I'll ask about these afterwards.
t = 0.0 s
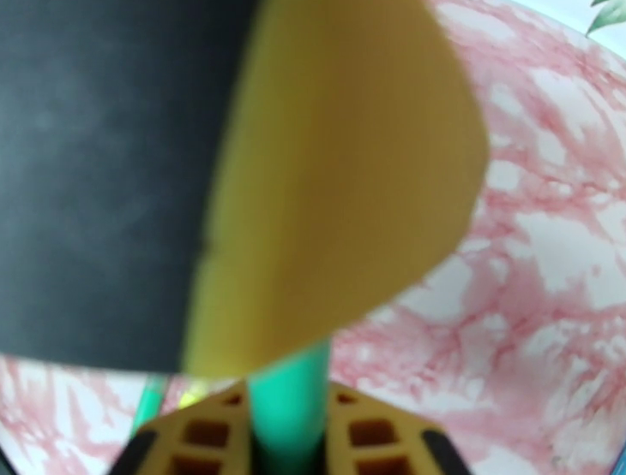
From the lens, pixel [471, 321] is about 7.9 in away.
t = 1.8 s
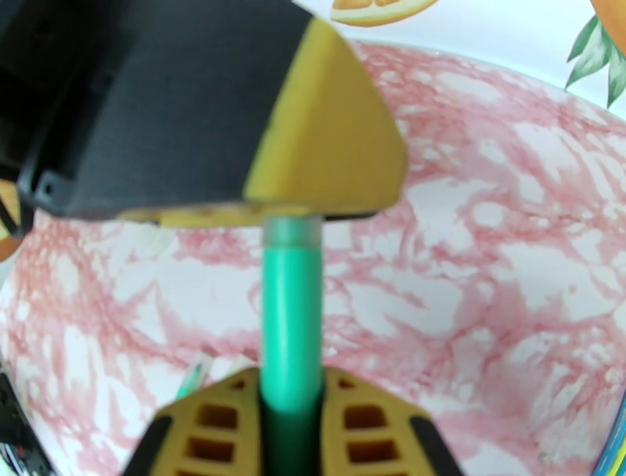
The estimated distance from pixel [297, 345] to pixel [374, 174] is 1.5 in.
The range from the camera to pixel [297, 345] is 2.7 in.
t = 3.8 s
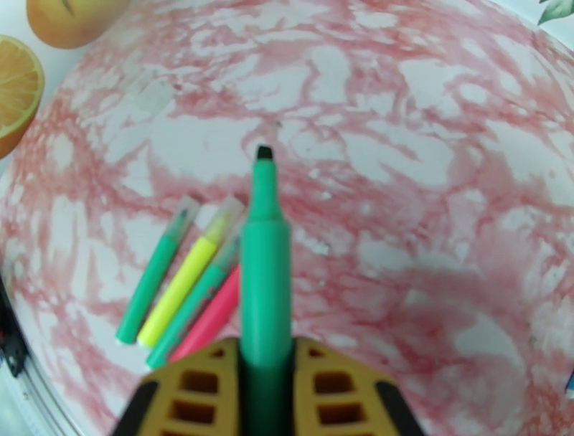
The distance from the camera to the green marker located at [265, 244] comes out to 3.1 in.
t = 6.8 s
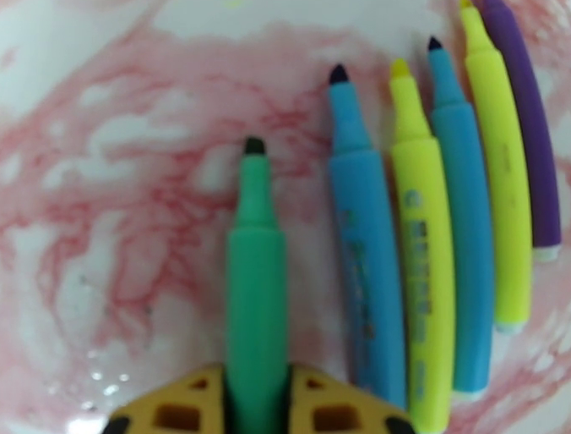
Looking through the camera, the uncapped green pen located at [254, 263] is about 3.1 in away.
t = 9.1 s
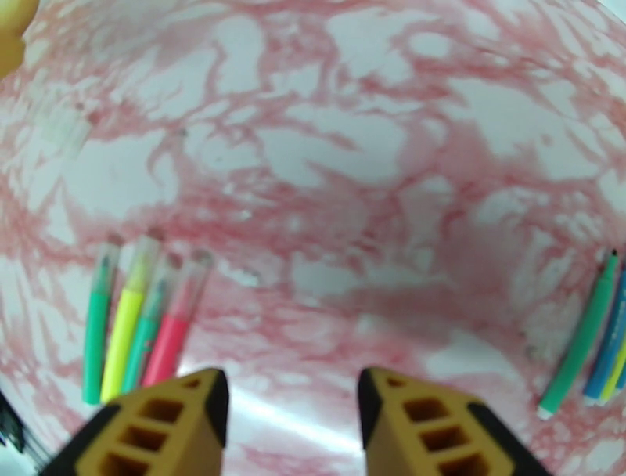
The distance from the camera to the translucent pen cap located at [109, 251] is 7.8 in.
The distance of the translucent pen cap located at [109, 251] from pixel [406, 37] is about 9.9 in.
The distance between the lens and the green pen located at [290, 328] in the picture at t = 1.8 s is 2.7 in.
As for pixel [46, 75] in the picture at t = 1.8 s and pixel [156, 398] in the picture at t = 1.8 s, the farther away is pixel [156, 398] in the picture at t = 1.8 s.
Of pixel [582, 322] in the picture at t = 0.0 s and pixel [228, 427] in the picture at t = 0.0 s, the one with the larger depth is pixel [582, 322] in the picture at t = 0.0 s.
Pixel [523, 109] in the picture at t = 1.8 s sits 10.9 in from the camera.
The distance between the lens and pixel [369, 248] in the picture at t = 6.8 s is 3.5 in.
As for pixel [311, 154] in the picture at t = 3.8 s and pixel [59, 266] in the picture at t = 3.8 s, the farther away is pixel [59, 266] in the picture at t = 3.8 s.
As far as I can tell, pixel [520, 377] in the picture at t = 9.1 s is 5.7 in from the camera.
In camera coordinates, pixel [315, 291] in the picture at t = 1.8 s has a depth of 2.7 in.
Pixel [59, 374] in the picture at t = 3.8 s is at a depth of 8.2 in.
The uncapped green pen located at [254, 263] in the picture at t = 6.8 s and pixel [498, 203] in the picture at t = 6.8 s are 3.1 in apart.
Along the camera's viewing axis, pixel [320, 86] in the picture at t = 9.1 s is 7.6 in out.
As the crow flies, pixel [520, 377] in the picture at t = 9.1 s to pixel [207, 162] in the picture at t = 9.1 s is 9.5 in.
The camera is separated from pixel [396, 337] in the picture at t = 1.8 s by 8.4 in.
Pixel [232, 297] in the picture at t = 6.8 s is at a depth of 3.1 in.
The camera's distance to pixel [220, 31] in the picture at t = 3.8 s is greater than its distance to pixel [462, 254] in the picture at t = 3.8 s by 5.8 in.
